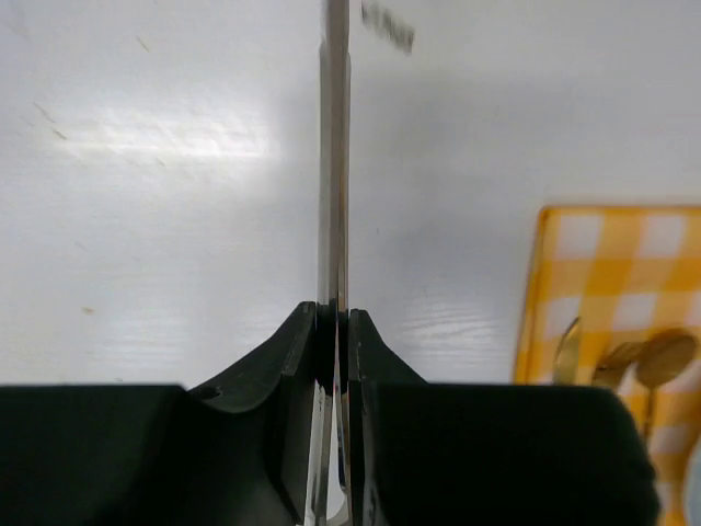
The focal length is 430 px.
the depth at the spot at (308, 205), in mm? Roughly 237 mm from the viewpoint.
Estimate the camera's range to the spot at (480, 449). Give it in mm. Maybe 31 mm.
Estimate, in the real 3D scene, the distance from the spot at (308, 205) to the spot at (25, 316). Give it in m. I get 0.170 m.
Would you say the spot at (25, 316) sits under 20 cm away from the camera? No.
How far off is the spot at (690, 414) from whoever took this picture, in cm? The spot at (690, 414) sits about 30.2 cm away.
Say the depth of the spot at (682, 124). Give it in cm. It's about 24.6 cm away.
